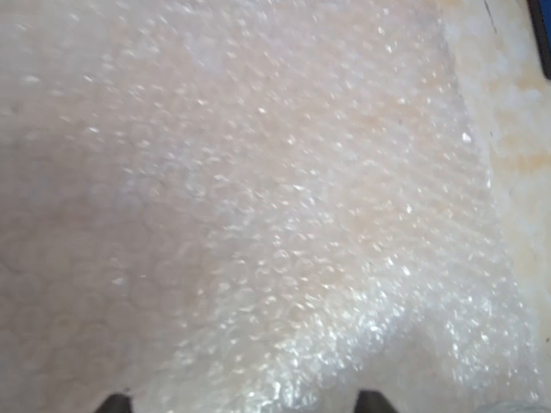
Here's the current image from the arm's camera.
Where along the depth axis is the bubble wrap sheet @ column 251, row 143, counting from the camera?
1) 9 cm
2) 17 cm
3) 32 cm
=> 2)
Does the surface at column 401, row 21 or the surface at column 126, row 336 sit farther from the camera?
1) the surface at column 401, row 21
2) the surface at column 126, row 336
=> 1)
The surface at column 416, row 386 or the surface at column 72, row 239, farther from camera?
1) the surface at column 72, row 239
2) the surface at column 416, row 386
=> 2)
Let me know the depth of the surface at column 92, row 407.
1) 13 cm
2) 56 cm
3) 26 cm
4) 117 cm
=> 1)
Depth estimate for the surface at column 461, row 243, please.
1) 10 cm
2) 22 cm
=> 2)
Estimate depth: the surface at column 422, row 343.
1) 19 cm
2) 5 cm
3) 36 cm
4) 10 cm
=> 1)
